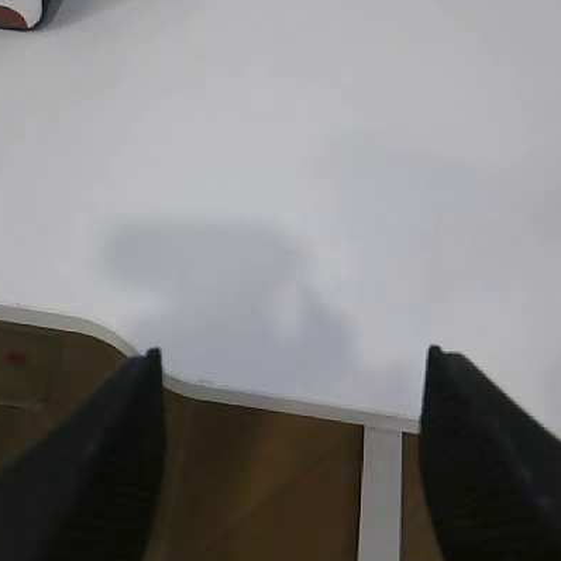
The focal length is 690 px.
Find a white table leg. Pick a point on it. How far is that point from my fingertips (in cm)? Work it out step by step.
Where the fingertips would meet: at (292, 400), depth ≈ 12.1 cm
White table leg: at (382, 470), depth ≈ 118.7 cm
Ahead = object depth − fingertip depth = 118.7 − 12.1 = 106.6 cm
Right of the fingertips ≈ 14.4 cm
Down from the fingertips ≈ 34.3 cm
Straight-line distance = √(ahead² + right² + down²) = √(106.6² + 14.4² + 34.3²) = 112.9 cm
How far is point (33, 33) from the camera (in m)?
0.447
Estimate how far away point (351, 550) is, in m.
1.121
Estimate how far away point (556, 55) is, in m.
0.532
